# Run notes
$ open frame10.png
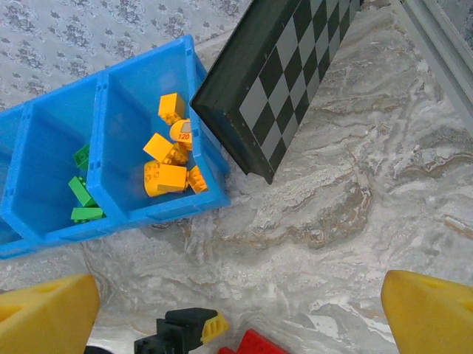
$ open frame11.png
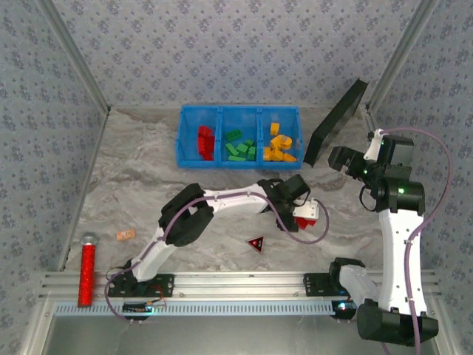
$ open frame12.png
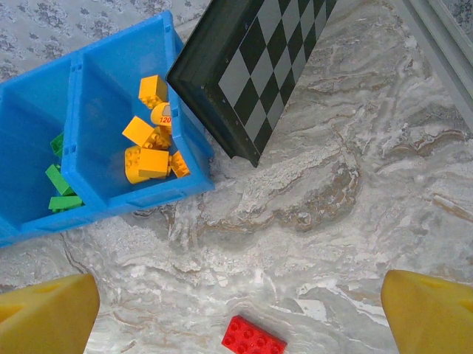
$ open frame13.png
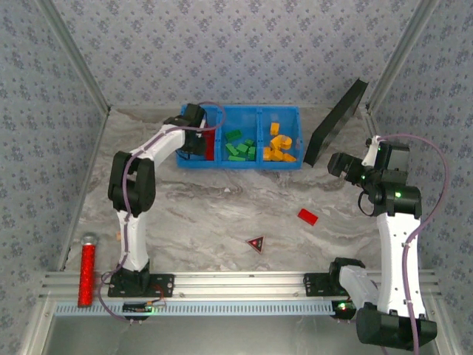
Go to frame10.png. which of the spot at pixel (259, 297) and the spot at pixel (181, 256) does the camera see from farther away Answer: The spot at pixel (181, 256)
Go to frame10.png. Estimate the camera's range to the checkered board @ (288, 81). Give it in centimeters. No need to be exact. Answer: 34 centimeters
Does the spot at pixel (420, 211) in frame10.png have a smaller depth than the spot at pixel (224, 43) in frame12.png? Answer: No
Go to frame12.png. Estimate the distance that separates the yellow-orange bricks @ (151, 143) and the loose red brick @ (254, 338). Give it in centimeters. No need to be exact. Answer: 28 centimeters
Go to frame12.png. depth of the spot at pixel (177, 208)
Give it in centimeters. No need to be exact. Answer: 41 centimeters
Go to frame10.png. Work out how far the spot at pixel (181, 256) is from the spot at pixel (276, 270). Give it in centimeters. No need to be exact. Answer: 14 centimeters
